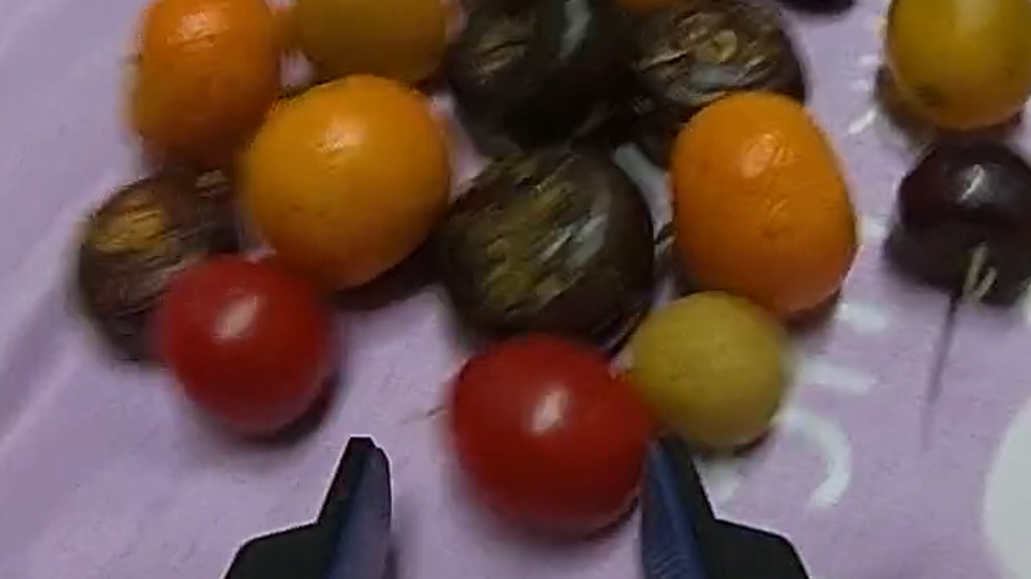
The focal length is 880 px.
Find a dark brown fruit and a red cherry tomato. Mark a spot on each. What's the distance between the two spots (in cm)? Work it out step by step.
Dark brown fruit: at (546, 245), depth ≈ 14.5 cm
Red cherry tomato: at (245, 335), depth ≈ 13.9 cm
Gap in the image plane ≈ 5.2 cm
Depth gap = 14.5 − 13.9 = 0.6 cm
Distance = √(gap in the image plane² + depth gap²) = √(5.2² + 0.6²) = 5.2 cm
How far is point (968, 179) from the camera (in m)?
0.140
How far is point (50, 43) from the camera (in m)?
0.235
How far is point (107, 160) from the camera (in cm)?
20.0
